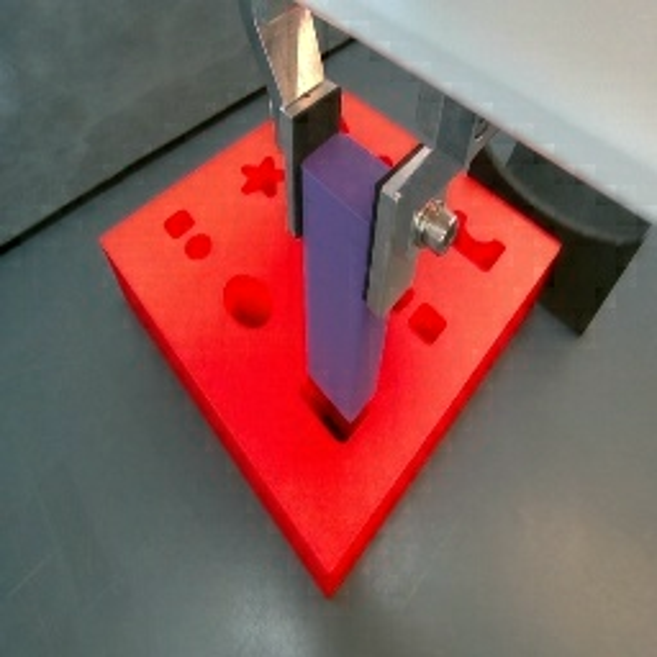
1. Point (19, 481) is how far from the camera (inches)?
9.8 in
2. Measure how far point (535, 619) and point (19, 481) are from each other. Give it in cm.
30.9 cm
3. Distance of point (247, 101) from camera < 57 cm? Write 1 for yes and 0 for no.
1
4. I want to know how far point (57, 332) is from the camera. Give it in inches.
11.9 in
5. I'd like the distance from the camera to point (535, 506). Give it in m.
0.242 m
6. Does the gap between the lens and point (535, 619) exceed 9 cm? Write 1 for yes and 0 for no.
1
